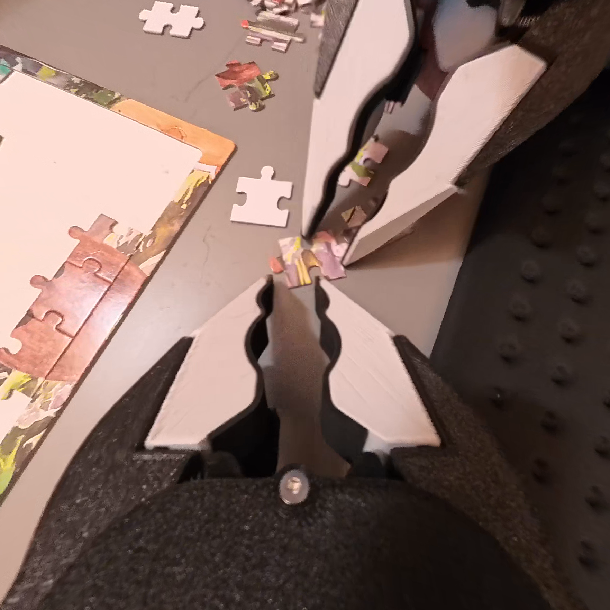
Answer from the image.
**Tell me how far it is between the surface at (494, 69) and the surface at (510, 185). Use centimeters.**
8.9

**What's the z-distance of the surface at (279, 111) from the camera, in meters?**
0.192

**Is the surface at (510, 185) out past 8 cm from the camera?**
Yes.

